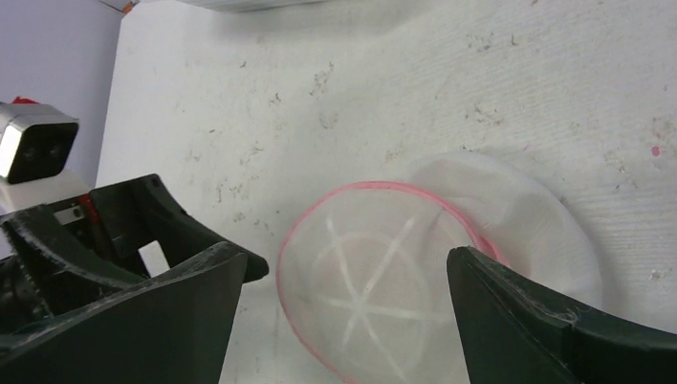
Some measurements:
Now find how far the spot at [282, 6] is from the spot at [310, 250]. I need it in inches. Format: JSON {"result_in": 13.0}
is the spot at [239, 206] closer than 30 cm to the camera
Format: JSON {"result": false}
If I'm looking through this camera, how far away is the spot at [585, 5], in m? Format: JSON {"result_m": 0.257}
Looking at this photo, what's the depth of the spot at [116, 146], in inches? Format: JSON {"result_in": 29.7}
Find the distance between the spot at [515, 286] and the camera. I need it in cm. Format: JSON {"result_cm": 9.7}
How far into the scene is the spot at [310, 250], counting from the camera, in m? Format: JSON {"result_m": 0.286}
